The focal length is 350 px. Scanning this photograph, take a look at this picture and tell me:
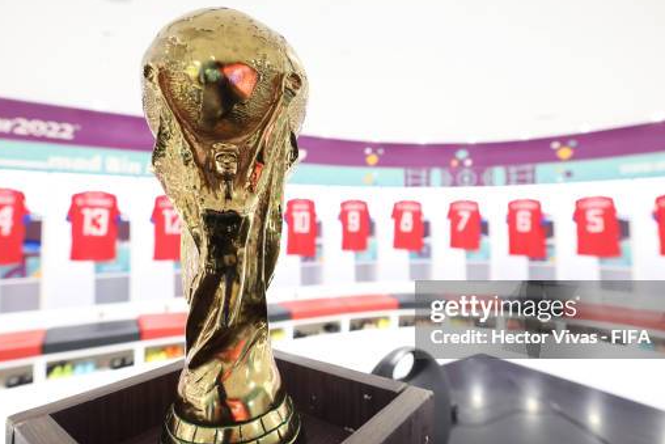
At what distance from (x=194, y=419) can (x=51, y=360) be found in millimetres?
3597

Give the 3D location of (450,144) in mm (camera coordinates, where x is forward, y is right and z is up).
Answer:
(5470, 1873, 1212)

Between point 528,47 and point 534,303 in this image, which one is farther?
point 534,303

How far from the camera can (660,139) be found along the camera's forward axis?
4.08 meters

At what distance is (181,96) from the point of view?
0.44 meters

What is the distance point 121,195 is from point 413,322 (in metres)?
4.21

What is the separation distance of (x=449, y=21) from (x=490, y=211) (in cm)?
384

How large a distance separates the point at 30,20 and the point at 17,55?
0.60 m

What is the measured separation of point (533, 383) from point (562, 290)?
1.70 metres

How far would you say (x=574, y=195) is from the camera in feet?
15.8

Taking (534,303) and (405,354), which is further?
(534,303)

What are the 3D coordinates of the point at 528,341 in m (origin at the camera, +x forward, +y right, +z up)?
(2.51, 1.45, -0.88)

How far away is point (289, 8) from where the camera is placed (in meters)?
2.20

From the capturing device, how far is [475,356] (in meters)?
2.51

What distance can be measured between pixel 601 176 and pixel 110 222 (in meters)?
5.99

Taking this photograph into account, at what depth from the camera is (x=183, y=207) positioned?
483mm

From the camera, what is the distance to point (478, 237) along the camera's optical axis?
5.23 metres

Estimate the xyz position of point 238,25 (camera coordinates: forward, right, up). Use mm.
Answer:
(456, -119, 250)

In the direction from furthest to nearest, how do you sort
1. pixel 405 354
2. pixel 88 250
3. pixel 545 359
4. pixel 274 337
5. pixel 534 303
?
pixel 274 337 → pixel 88 250 → pixel 534 303 → pixel 545 359 → pixel 405 354

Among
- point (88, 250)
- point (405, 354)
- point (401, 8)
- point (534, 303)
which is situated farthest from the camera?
point (88, 250)

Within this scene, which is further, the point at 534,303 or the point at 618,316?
the point at 618,316

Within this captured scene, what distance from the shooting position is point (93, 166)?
3824 millimetres

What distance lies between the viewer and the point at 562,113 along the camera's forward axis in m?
3.88
